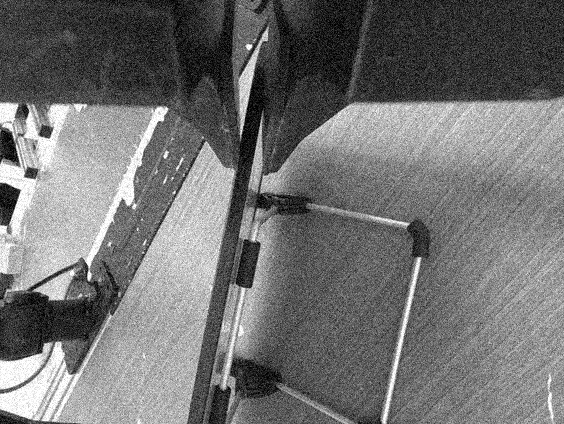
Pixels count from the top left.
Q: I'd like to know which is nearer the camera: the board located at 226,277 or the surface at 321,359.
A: the board located at 226,277
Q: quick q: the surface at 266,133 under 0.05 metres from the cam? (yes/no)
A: no
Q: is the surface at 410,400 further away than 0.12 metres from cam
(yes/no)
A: yes
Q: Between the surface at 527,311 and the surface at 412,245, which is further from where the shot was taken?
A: the surface at 412,245
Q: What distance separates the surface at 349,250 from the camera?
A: 0.307 metres
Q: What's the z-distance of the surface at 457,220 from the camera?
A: 0.260 metres
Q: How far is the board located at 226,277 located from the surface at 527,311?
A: 0.184 metres
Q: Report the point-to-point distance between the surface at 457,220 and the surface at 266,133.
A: 0.179 metres
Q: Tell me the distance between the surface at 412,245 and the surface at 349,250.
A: 0.049 metres
